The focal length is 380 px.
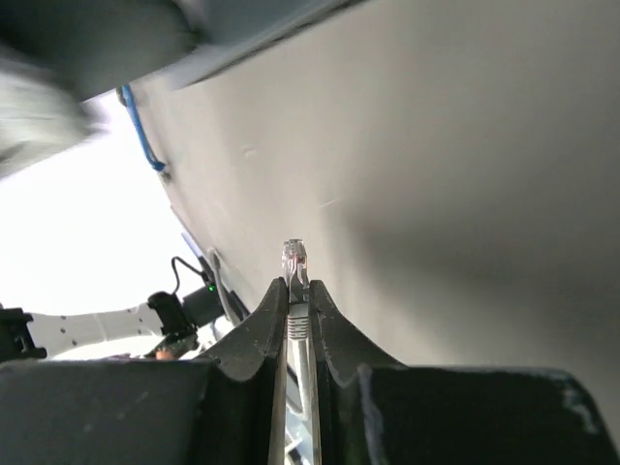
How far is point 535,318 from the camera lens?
8.7 centimetres

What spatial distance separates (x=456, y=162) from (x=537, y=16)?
0.03 m

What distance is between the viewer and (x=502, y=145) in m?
0.07

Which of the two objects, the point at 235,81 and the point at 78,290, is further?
the point at 78,290

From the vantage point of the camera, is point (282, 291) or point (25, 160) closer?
point (25, 160)

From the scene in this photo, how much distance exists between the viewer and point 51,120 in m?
0.08

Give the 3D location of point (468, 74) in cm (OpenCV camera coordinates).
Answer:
(3.1, -3.1, 7.3)

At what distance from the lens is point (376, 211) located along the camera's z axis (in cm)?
12.4

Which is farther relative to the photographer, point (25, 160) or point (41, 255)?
point (41, 255)

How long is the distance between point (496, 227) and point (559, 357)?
3.4cm

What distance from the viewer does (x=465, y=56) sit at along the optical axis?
71 mm

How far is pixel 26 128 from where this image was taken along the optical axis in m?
0.08

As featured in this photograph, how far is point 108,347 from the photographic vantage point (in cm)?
54.2

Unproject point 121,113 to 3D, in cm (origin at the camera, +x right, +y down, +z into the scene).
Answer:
(-37.5, -24.3, 75.0)

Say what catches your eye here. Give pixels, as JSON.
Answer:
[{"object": "clear plastic plug", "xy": [294, 260]}]

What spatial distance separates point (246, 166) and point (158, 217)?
740 millimetres

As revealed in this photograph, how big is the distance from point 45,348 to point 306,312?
458 millimetres

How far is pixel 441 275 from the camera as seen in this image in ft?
0.36
